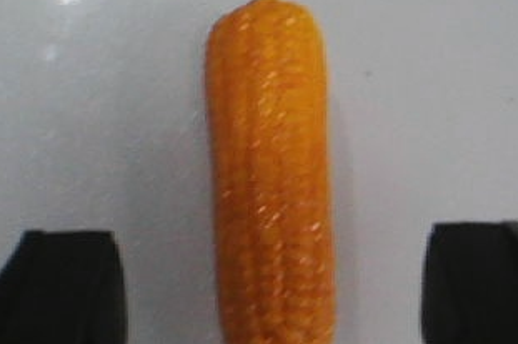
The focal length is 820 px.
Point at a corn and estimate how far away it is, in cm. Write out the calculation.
Position in the image: (265, 68)
Endpoints: (215, 210), (329, 203)
Size in the image = √((329 - 215)² + (210 - 203)²) = 114 px
Actual size ≈ 3.8 cm
Depth = focal length × actual size / size in the image = 820 × 3.8 / 114 = 27.3 cm
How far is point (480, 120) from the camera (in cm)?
31.7
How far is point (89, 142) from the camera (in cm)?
31.3
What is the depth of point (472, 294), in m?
0.10
